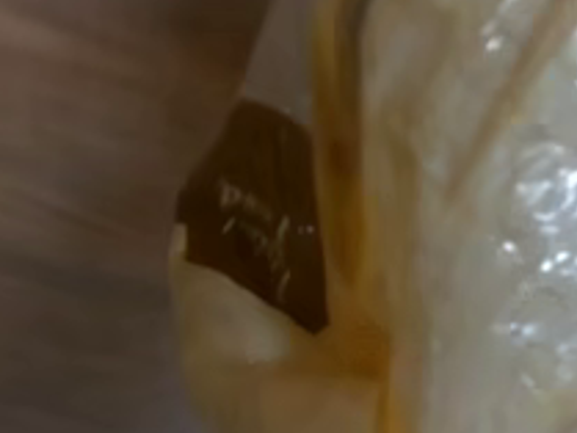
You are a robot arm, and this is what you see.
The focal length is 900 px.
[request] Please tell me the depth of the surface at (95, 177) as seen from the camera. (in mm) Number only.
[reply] 282
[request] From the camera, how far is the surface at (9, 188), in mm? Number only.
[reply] 281
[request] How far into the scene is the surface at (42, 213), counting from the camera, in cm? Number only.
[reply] 28.2
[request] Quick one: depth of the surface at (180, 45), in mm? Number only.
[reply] 280
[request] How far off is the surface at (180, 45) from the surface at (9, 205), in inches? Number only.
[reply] 2.8
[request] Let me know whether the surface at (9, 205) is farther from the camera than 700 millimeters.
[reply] nope
